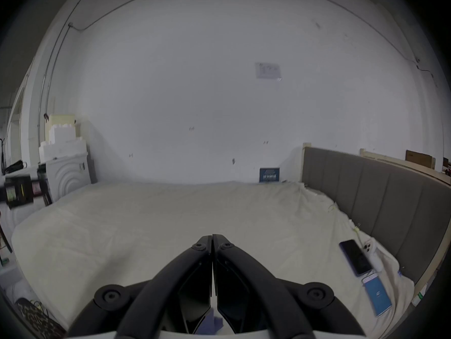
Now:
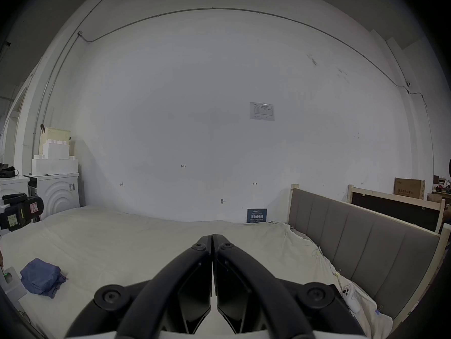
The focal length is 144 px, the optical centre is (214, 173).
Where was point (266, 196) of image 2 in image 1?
[278, 155]
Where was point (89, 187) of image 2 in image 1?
[99, 165]
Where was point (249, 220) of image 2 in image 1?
[261, 180]
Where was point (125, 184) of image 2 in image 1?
[134, 154]
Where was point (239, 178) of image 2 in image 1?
[249, 136]
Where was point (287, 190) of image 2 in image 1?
[299, 148]
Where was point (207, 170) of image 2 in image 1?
[216, 130]
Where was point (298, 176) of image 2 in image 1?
[309, 135]
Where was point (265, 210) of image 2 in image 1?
[277, 169]
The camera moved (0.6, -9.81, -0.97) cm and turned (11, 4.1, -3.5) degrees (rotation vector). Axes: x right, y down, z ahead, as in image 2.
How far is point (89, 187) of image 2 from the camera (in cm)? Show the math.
Same point in image 1: (99, 165)
Lens distortion: too large to triangulate
Depth by eye: about 125.1 cm
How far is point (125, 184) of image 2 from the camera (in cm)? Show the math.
Same point in image 1: (134, 154)
Lens distortion: too large to triangulate
Depth by eye: about 122.9 cm
